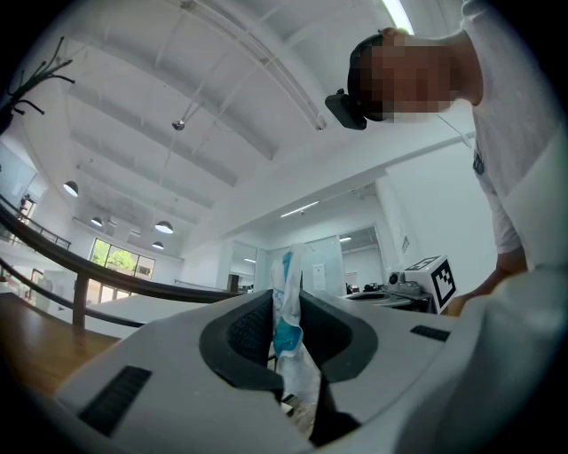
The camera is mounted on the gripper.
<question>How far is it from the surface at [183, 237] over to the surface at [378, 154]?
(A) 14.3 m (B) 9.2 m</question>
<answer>(B) 9.2 m</answer>
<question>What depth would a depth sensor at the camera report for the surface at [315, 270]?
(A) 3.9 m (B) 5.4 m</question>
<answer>(A) 3.9 m</answer>
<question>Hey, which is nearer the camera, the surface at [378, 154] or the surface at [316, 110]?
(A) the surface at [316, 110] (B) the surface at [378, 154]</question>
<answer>(B) the surface at [378, 154]</answer>
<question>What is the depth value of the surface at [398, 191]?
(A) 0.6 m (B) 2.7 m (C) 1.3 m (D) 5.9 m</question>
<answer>(C) 1.3 m</answer>
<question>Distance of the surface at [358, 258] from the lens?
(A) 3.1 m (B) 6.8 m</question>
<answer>(B) 6.8 m</answer>
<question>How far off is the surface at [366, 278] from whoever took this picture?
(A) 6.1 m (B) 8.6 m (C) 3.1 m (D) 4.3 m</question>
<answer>(A) 6.1 m</answer>
